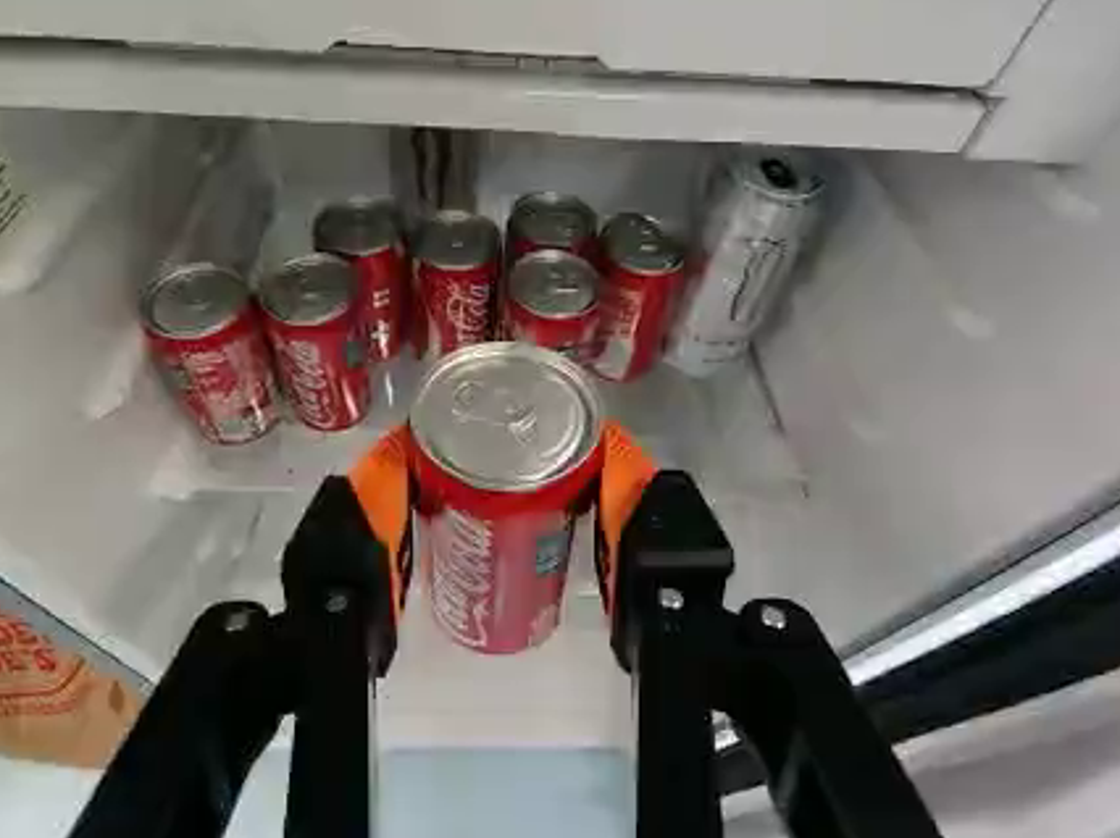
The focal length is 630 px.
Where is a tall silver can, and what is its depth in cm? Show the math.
Location: (763, 203)
Opposite edges: (698, 253), (790, 274)
Size in the image = √((790 - 698)² + (274 - 253)²) = 94 px
Physical size ≈ 5.4 cm
Distance = focal length · physical size / size in the image = 630 · 5.4 / 94 = 36.2 cm
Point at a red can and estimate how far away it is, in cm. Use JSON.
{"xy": [201, 319], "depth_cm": 31.8}
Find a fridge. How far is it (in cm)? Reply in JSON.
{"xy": [1026, 379], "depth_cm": 24.0}
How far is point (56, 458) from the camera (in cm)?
27.8
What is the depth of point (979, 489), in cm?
26.2
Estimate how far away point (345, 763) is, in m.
0.096
